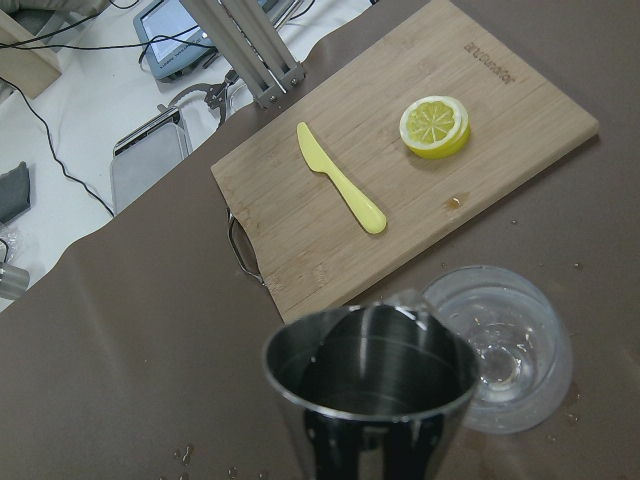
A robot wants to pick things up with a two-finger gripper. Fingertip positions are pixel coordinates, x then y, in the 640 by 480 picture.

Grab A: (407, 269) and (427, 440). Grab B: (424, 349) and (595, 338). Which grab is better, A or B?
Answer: B

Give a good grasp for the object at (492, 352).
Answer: [[436, 405], [568, 300]]

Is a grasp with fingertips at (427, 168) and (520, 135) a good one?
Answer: No

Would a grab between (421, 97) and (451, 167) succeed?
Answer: Yes

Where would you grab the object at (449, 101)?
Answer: [[394, 146], [479, 114]]

